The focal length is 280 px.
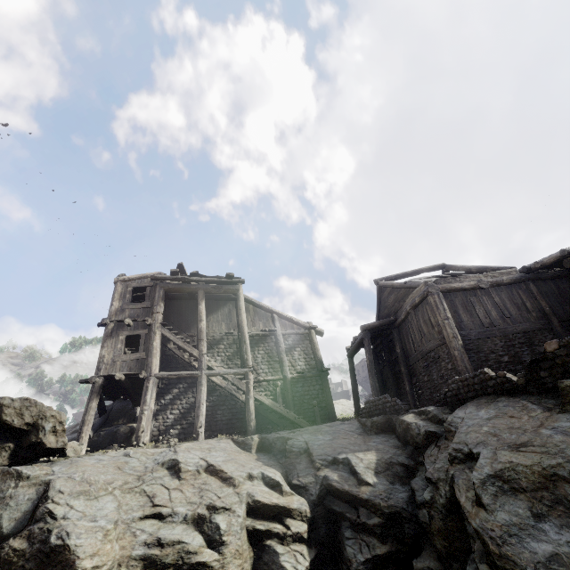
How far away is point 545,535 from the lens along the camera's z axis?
172 inches

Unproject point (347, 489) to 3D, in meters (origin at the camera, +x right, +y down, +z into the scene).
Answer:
(1.97, 6.42, 8.95)

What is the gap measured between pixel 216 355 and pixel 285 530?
33.1 ft

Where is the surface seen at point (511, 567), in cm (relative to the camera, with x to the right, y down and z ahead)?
(347, 433, 436)

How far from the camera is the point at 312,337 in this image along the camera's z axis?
19.2 m

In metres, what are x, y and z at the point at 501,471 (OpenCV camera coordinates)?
(4.12, 3.55, 5.42)

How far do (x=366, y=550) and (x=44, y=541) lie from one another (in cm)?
774

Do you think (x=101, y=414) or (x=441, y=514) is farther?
(x=101, y=414)

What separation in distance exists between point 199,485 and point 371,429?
6688mm

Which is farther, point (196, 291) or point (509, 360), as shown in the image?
point (196, 291)

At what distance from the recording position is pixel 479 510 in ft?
17.1

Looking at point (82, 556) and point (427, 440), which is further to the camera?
point (427, 440)

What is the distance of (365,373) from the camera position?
46469mm

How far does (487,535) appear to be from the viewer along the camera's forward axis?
4.82 m

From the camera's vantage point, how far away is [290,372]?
17.6 m

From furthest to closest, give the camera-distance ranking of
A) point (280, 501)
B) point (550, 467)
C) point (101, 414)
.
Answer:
point (101, 414) → point (280, 501) → point (550, 467)

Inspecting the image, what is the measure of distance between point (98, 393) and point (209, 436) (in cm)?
575

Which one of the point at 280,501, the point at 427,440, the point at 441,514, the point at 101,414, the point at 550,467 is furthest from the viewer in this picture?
the point at 101,414

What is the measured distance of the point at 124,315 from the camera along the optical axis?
14.9m

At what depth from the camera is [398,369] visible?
17.8 m

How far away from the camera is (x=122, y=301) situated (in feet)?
50.1

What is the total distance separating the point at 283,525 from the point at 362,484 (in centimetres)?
267

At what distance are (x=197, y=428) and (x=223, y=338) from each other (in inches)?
228
